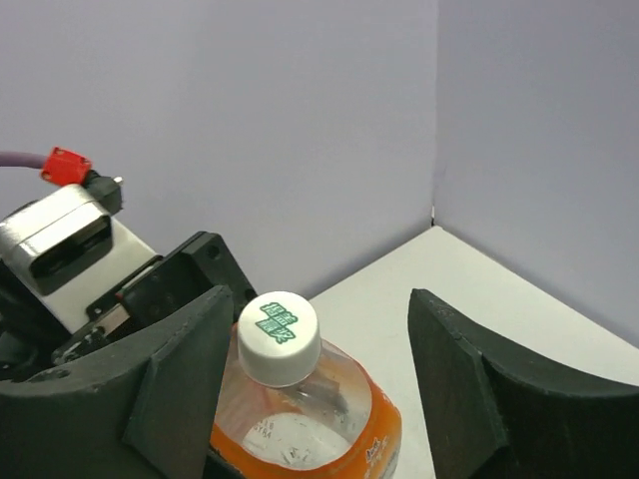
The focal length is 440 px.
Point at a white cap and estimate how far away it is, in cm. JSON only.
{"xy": [279, 339], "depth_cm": 14.9}
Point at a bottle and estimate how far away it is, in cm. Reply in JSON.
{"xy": [308, 418], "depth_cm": 17.9}
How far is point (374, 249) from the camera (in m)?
1.012
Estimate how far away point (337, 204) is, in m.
0.869
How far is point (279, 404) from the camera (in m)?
0.183
